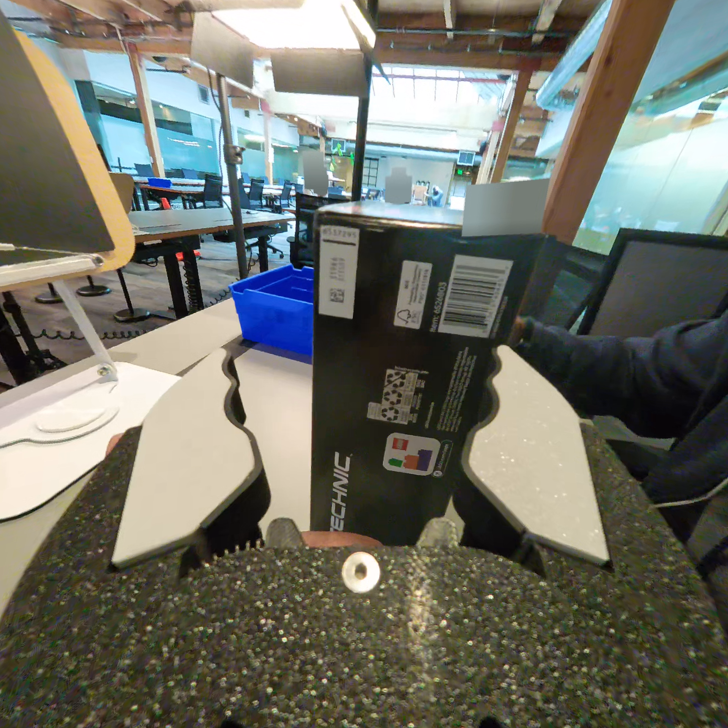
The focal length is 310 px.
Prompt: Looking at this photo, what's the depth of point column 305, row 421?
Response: Around 40.0 centimeters.

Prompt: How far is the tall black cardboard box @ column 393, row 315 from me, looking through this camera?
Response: Around 13.4 centimeters.

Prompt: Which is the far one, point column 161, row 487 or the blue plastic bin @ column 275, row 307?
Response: The blue plastic bin @ column 275, row 307.

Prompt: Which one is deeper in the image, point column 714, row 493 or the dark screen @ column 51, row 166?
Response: The dark screen @ column 51, row 166.

